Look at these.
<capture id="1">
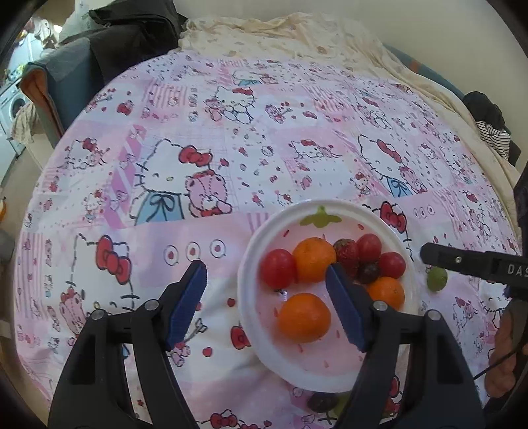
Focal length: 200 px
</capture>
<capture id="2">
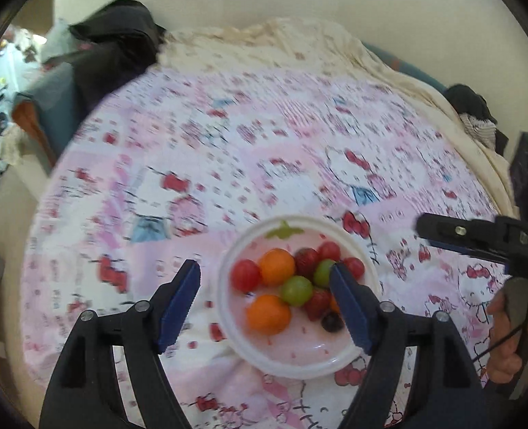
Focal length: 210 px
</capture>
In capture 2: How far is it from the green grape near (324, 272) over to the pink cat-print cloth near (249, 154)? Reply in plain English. Best guess: 23.1 cm.
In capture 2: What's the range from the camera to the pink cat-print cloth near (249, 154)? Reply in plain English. That's 34.9 cm.
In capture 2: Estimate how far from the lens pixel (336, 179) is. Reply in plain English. 33.3 cm or so.
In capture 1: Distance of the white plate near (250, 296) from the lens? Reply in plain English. Approximately 15.6 cm.
